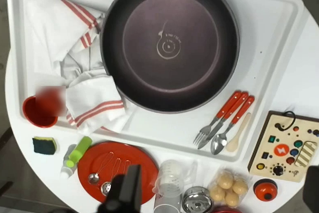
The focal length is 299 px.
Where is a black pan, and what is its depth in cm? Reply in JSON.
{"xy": [169, 75], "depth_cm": 75.7}
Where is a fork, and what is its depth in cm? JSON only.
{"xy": [224, 108], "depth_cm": 78.0}
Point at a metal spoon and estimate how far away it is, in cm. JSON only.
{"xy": [242, 110], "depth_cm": 77.5}
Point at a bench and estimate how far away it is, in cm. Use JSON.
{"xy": [306, 71], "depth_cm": 71.8}
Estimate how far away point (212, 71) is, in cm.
74.2
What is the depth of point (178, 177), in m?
0.90
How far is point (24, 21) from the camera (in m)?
0.72
